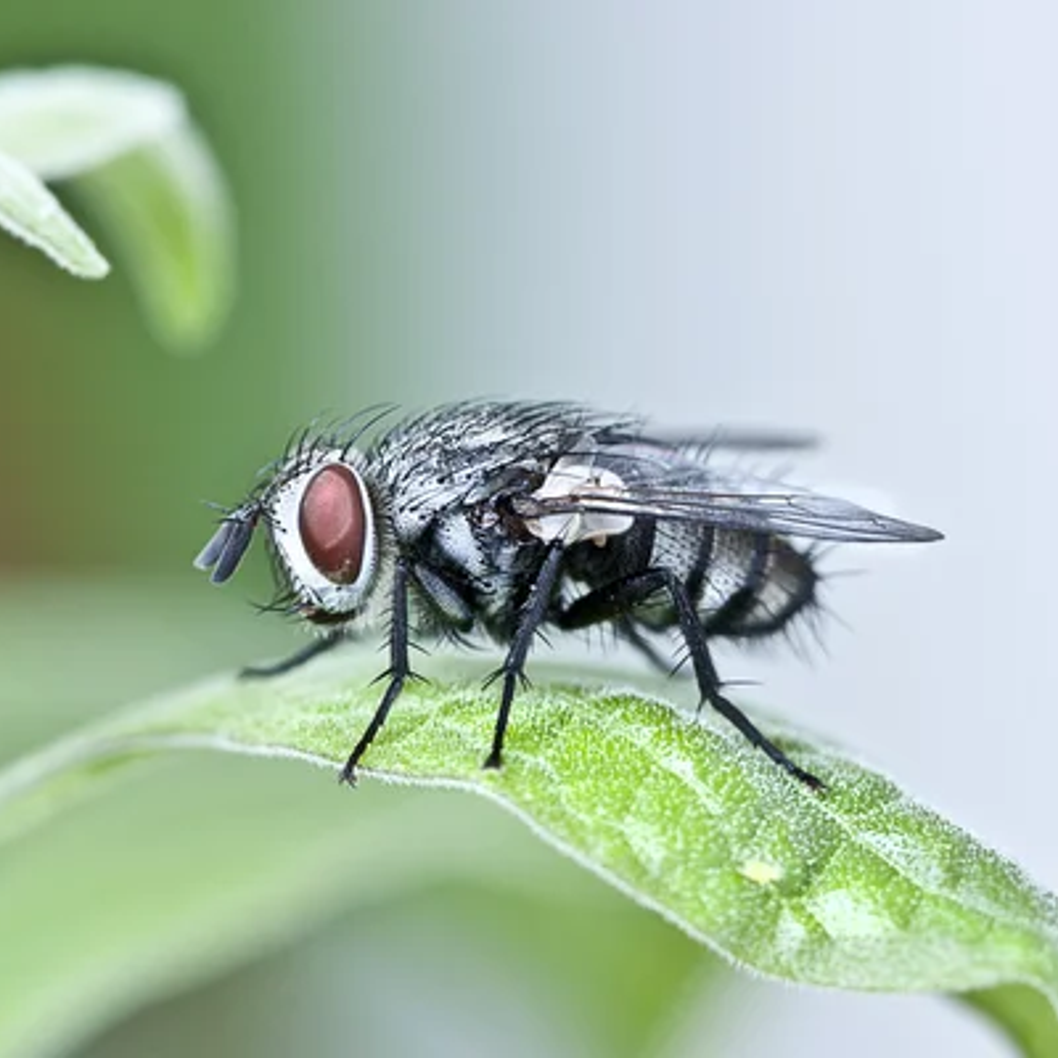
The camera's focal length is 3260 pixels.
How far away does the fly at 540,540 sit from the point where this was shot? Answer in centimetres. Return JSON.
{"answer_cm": 5.0}

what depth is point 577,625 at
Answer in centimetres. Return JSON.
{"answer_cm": 5.1}

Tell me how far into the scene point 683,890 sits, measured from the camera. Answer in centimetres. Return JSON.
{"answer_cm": 3.8}

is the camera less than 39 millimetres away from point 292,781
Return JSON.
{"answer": false}

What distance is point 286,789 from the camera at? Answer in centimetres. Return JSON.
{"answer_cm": 5.7}

